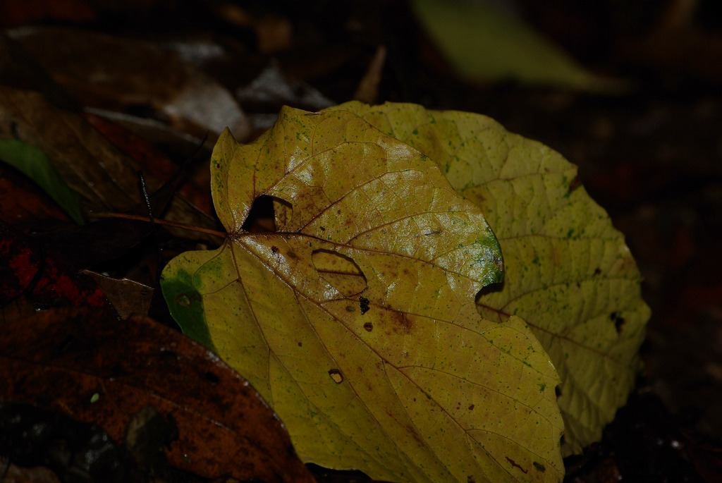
1. How far does the camera sit from the spot at (273,257)? Measure in m. Number only.
0.196
2. Work out how far the hole in leaf at (339,271) is from the camera's viewpoint. Measure in m. Number only.
0.200
3. depth of the spot at (318,125)
Measure in m. Number only.
0.196
4. At what distance from the camera does the spot at (339,383) appear? Measure in m. Number only.
0.190
5. From the camera, how far is the spot at (278,343)? Measure in m. Number only.
0.191
6. How far is the spot at (278,343) to the hole in leaf at (339,271)? Measure in m. Number only.
0.023
7. what's the real distance the spot at (318,125) to the spot at (339,383)
Measure in m. Number only.
0.059
